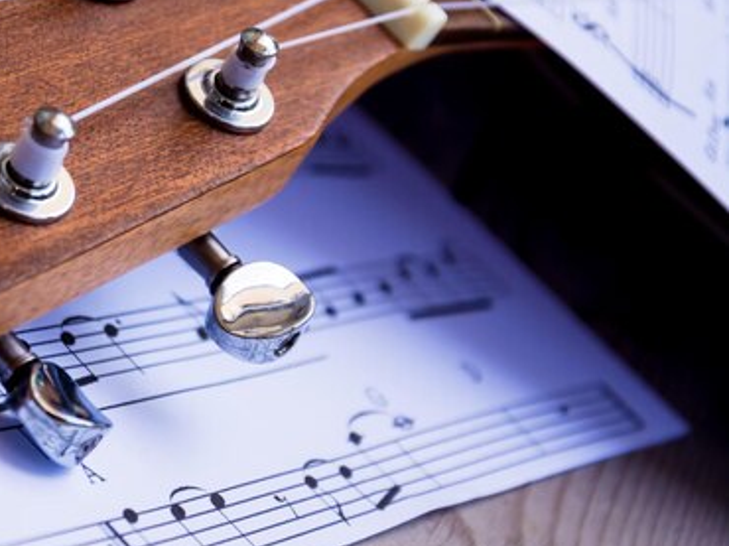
Operator: Is the spot at pixel (132,456) less than 0.15 m out from the lens?
Robot: no
Operator: If you stretched a string from the tuning peg at (249,302) straight to the tuning knob at (46,401), how long would it be?
Robot: 0.035 m
Operator: Looking at this photo, what's the depth of the tuning peg at (249,302)?
Robot: 0.276 m
Operator: What distance is the tuning knob at (46,401) from the camera at?
Robot: 0.258 m
Operator: What depth would a depth sensor at the camera report for the spot at pixel (69,462)?
Robot: 0.265 m
Operator: The spot at pixel (156,136) further away than the spot at pixel (467,326)?
Robot: no
